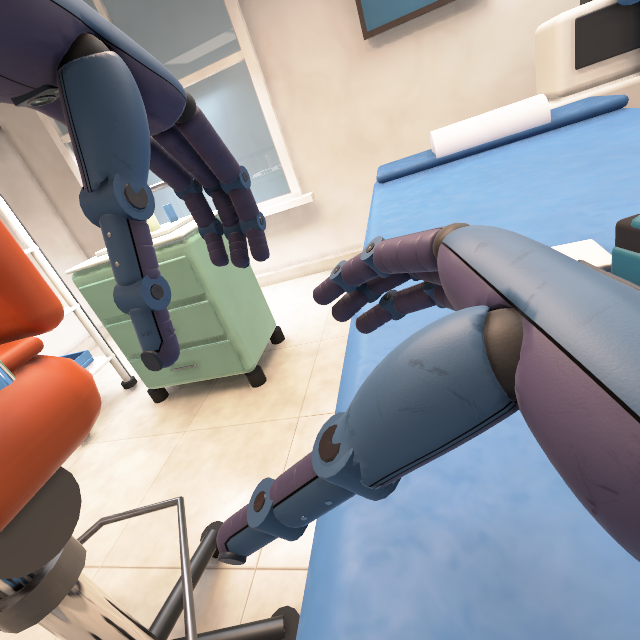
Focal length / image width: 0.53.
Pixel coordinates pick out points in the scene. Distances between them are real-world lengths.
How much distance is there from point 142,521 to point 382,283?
5.003 feet

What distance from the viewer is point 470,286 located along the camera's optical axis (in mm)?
99

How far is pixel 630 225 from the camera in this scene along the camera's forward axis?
0.417 meters

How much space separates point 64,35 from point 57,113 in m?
0.049

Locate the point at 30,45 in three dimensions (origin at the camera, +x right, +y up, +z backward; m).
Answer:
(-0.102, 0.096, -0.125)

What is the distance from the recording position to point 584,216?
0.665m

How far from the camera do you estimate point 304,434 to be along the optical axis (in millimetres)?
1443

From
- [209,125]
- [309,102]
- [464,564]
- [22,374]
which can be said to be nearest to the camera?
[209,125]

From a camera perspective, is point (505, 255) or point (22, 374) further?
point (22, 374)

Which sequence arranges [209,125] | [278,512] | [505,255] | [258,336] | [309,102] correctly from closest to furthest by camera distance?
[505,255]
[278,512]
[209,125]
[258,336]
[309,102]

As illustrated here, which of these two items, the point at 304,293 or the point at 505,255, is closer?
the point at 505,255

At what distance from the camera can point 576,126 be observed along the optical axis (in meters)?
1.363

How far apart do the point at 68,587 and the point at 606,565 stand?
81.5 centimetres

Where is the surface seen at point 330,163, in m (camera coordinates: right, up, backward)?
(0.079, 1.180, -2.682)

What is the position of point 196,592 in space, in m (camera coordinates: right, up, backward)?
(-0.358, -0.790, -1.031)

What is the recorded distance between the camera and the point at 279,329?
2170 millimetres

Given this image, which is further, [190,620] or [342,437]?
[190,620]

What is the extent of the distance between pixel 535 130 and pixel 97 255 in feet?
6.615

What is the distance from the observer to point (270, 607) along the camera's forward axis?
0.935m

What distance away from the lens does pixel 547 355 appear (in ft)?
0.227

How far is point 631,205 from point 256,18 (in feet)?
8.561

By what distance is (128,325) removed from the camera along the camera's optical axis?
5.773ft

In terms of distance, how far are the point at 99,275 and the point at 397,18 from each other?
2233 millimetres
